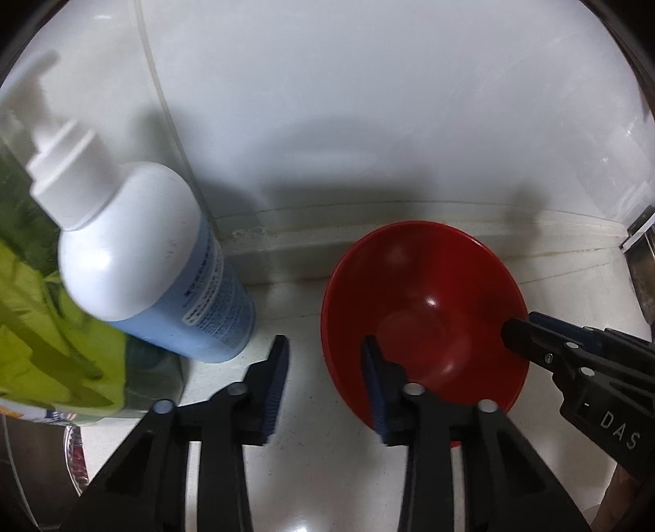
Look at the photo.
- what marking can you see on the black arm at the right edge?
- it has the letters "das" printed on it in white.
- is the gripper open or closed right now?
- the gripper is open, with a clear gap between its fingers.
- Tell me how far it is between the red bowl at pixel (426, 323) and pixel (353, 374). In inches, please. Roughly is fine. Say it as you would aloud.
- Three inches
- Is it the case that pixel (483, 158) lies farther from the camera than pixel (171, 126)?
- Yes
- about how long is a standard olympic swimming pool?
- 50 meters
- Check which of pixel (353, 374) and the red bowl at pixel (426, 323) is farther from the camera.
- The red bowl at pixel (426, 323)
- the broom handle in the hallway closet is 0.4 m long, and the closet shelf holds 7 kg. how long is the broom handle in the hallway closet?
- the broom handle is 0.4 m long.
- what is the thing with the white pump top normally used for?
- it's normally used to dispense a liquid like soap or lotion by pressing the top.
